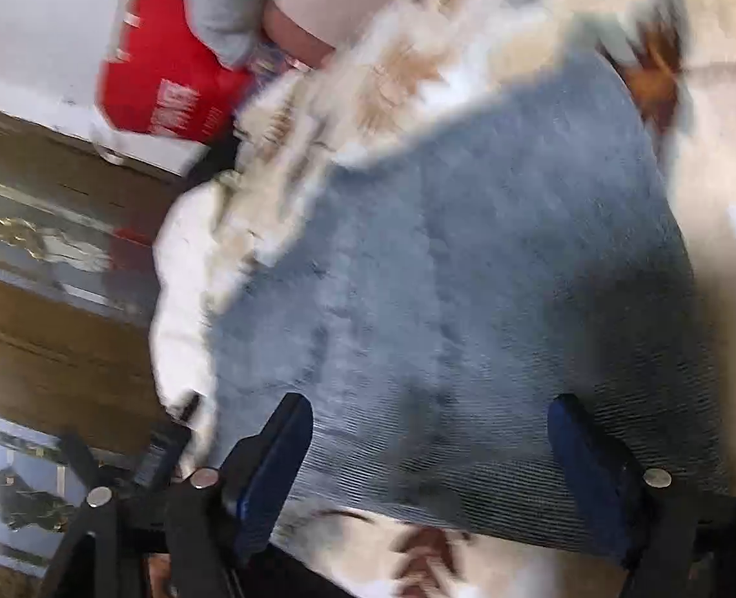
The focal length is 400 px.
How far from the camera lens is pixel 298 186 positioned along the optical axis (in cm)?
42.8

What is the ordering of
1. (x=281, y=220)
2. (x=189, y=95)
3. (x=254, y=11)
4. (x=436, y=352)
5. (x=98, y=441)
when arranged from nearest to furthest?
(x=436, y=352)
(x=281, y=220)
(x=254, y=11)
(x=189, y=95)
(x=98, y=441)

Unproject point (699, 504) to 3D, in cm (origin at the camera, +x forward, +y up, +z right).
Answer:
(5.2, -4.4, 6.6)

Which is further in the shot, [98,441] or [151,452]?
[98,441]

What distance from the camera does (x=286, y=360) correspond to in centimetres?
28.1

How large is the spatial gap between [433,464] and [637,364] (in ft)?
0.273

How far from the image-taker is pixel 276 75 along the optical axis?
0.693 metres

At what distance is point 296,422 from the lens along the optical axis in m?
0.105

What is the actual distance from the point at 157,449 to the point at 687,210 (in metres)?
0.345

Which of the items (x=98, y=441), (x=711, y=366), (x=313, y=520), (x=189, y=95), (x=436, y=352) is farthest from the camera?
(x=98, y=441)

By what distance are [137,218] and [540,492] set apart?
4.829ft

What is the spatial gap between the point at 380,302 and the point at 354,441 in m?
0.071

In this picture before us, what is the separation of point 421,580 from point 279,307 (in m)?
0.225

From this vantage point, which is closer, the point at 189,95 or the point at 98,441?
the point at 189,95

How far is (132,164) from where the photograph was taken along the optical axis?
1.228 metres

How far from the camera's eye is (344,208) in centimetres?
27.4

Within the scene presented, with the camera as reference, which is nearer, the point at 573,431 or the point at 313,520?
the point at 573,431

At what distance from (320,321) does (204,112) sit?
72.9 cm

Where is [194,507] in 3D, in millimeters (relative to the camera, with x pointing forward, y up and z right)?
(69, -43, -37)

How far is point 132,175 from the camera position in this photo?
1230mm

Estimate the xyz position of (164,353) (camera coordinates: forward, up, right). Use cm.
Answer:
(66.3, -10.1, -37.9)

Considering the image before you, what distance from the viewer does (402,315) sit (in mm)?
188

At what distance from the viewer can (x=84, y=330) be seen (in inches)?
41.37
